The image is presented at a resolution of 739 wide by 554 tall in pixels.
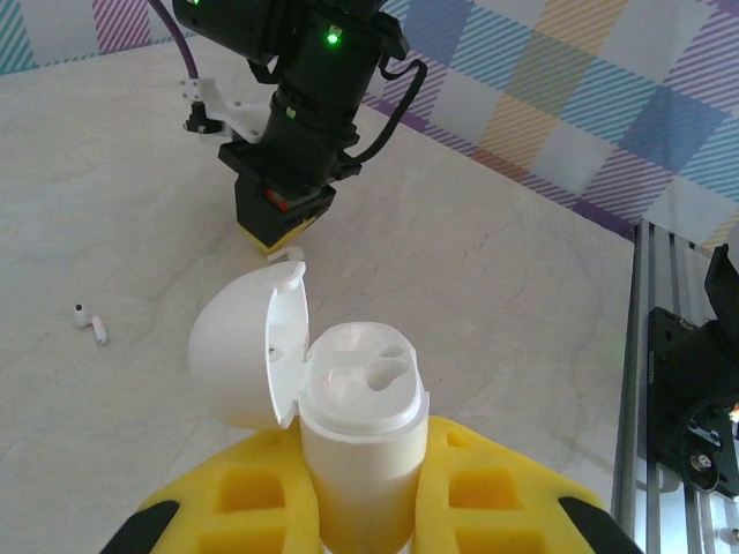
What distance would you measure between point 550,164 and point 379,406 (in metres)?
0.696

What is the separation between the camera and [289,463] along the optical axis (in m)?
0.069

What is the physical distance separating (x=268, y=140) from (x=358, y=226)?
16.4cm

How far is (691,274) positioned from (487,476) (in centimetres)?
65.5

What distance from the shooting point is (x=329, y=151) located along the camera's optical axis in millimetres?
318

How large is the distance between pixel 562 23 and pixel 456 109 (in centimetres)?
17.7

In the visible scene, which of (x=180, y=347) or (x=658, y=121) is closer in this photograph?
(x=180, y=347)

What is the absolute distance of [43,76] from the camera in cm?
50.6

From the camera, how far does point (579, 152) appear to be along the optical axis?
649 mm

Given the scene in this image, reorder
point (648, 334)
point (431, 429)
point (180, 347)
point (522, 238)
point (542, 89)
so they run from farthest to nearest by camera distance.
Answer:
point (542, 89) > point (522, 238) > point (648, 334) > point (180, 347) > point (431, 429)

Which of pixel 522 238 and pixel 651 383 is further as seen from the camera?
pixel 522 238

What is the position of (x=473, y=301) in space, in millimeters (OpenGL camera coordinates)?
(105, -22, -431)

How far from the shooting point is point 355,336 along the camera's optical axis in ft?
0.284

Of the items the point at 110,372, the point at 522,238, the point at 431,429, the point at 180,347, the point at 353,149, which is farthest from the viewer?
the point at 353,149

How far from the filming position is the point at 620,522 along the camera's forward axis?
312 mm

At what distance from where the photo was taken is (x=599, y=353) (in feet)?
1.404

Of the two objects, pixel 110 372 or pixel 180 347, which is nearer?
pixel 110 372

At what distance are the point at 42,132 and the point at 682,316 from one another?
0.705 meters

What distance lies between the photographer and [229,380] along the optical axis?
64 mm

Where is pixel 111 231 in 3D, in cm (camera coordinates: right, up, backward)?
(-20.9, 3.9, -37.3)

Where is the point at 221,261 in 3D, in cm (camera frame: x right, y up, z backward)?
(-12.0, 1.4, -38.3)

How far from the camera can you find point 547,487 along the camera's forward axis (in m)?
0.062

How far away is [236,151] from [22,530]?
0.246 m
